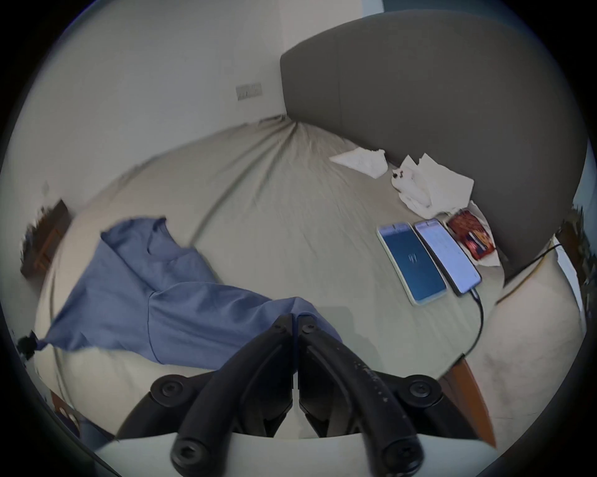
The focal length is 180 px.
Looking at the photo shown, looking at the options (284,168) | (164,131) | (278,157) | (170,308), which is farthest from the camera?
(164,131)

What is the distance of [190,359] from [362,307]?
0.23m

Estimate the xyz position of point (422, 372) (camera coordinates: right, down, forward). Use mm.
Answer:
(151, 164, 139)

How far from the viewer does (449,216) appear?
0.29 meters

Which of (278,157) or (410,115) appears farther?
(278,157)

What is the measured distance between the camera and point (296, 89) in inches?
30.61

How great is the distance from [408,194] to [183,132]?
1365mm

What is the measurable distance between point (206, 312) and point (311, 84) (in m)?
0.95

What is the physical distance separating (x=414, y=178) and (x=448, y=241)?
0.17 m

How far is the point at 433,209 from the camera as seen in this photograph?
0.988 ft

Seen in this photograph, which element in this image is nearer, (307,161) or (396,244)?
(396,244)

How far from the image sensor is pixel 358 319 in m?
0.20

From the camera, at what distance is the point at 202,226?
335 millimetres

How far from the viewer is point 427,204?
31.1 centimetres

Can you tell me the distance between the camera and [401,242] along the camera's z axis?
0.881 feet

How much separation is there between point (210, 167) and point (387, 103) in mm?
606

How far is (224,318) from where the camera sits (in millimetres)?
178

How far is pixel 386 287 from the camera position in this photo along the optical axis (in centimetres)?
22.4

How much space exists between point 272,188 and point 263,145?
341 millimetres

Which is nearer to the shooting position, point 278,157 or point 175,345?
point 175,345

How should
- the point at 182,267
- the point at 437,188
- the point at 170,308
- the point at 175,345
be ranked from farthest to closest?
the point at 437,188
the point at 182,267
the point at 170,308
the point at 175,345

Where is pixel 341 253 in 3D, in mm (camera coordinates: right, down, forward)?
(66, 23, 268)

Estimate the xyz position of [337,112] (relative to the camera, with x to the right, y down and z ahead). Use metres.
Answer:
(0.153, -0.503, 0.577)
